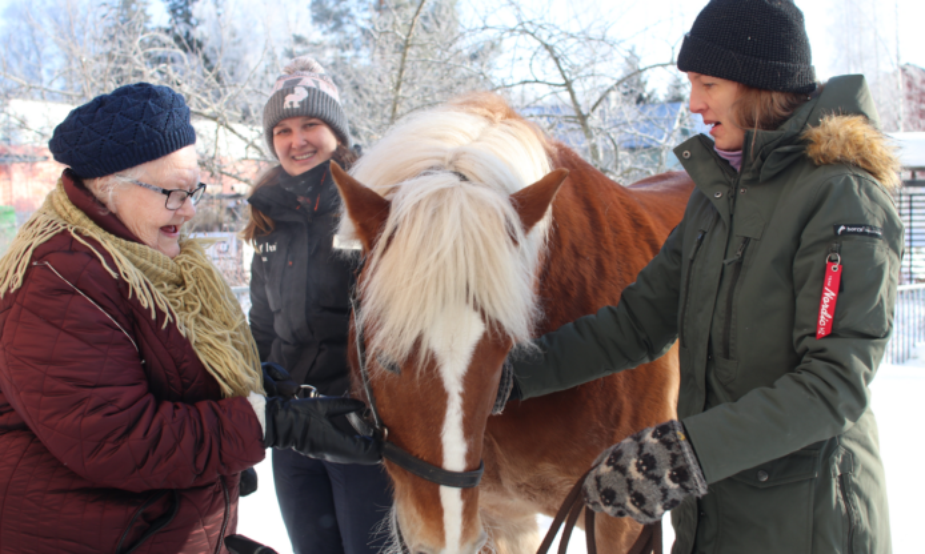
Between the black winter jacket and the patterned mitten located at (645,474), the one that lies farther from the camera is the black winter jacket.
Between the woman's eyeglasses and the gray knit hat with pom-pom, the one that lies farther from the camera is the gray knit hat with pom-pom.
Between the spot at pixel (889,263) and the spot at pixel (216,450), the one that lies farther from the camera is the spot at pixel (216,450).
